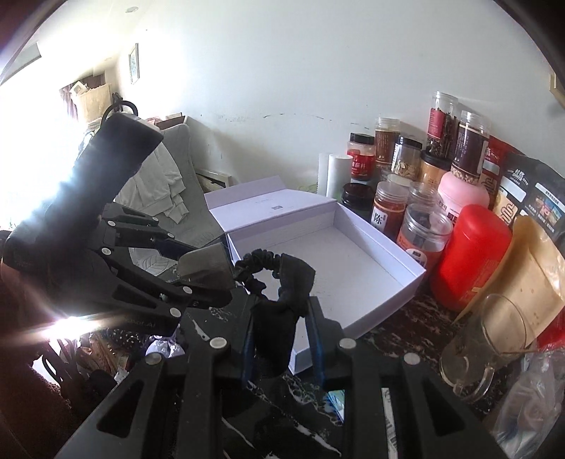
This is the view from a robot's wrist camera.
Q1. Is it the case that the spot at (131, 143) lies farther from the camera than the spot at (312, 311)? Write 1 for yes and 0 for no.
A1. 0

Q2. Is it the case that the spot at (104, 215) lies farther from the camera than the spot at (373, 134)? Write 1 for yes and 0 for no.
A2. 0

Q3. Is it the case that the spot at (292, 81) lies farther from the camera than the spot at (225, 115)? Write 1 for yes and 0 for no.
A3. 0

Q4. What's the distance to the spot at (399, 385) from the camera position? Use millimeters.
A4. 58

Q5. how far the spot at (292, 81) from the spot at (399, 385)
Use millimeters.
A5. 699

